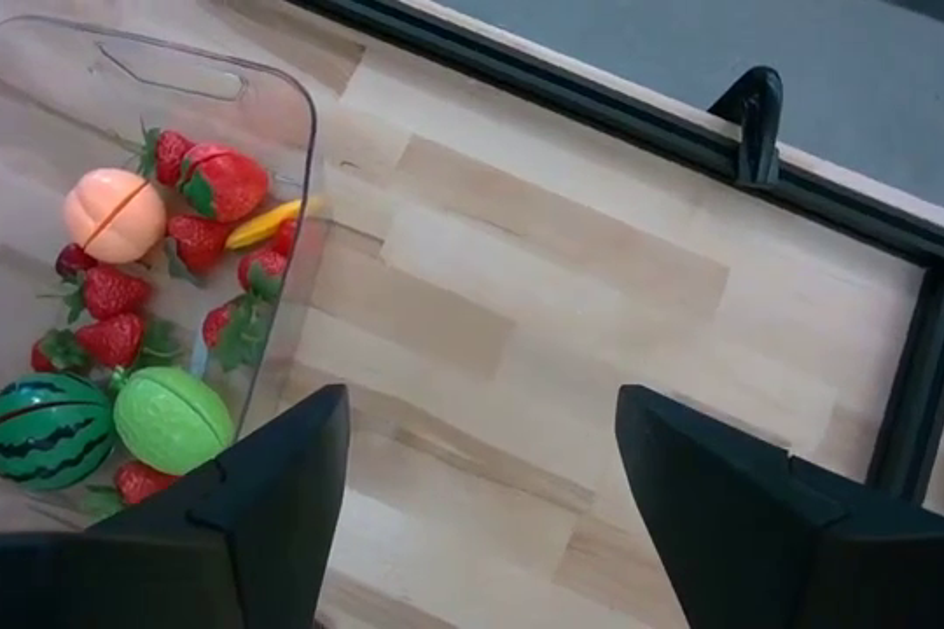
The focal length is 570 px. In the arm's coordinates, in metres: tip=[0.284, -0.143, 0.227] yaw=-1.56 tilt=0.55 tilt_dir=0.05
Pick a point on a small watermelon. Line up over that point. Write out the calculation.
Small watermelon: at (46, 434)
Spot straight below the gripper: (473, 419)
Gap right in the picture: about -0.211 m
Gap up in the picture: about -0.009 m
Picture right, in the arm's axes = (cos(yaw), sin(yaw)) = (cos(-1.56), sin(-1.56)) = (0.011, -1.000)
Picture up, in the arm's axes = (-sin(yaw), cos(yaw)) = (1.000, 0.011)
Move = gap right * picture right + gap up * picture up = -0.211 * (0.011, -1.000) + (-0.009) * (1.000, 0.011) = (-0.011, 0.211) m
New position = tip + move = (0.284, -0.143) + (-0.011, 0.211) = (0.273, 0.068) m
Length of the move = sqrt((-0.011)^2 + 0.211^2) = 0.211 m
Already lined up (within 0.02 m)? 0.211 >= 0.02, so no
